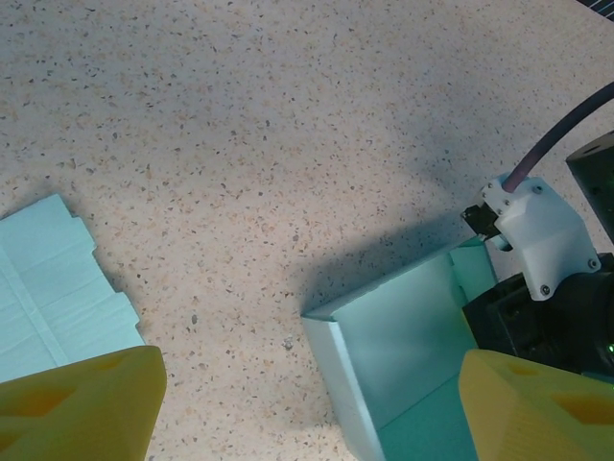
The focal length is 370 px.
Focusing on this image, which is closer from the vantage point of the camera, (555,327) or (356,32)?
(555,327)

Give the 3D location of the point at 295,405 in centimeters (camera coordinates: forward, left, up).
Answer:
(24.5, 0.7, -11.6)

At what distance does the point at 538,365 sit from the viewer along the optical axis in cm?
7.9

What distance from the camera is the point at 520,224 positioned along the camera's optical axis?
220mm

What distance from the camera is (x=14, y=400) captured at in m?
0.066

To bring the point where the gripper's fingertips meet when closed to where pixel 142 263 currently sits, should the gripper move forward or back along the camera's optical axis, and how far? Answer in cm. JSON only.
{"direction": "forward", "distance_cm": 12.6}

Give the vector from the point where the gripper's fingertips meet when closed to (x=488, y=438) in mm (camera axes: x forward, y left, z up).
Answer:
(-13, -38, -11)

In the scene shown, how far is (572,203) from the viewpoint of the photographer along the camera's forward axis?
407 mm

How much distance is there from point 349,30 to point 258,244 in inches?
7.80

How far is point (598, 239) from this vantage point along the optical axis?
1.365 ft

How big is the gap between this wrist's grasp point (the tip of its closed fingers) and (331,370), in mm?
152

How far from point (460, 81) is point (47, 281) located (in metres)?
0.371

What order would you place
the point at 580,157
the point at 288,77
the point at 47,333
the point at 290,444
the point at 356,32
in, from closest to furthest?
the point at 580,157 < the point at 47,333 < the point at 290,444 < the point at 288,77 < the point at 356,32

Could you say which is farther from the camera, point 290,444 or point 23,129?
point 290,444

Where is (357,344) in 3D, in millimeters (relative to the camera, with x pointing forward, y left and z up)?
(267, -36, -82)

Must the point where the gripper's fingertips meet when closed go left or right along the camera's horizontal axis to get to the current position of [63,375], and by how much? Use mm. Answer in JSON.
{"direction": "left", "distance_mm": 50}

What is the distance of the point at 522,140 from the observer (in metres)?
0.386

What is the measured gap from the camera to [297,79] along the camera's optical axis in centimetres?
28.2

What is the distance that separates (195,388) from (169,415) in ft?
0.064

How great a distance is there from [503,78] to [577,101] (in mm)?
129

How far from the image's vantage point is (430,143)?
0.330 m

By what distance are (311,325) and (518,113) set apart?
1.058 feet

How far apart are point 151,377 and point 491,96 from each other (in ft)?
1.322

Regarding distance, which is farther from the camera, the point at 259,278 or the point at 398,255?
the point at 398,255

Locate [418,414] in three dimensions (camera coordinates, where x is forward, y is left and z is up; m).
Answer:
(0.277, -0.084, -0.138)

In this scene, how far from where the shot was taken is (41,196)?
20.2 centimetres

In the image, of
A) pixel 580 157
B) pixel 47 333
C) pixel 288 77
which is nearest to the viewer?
pixel 580 157
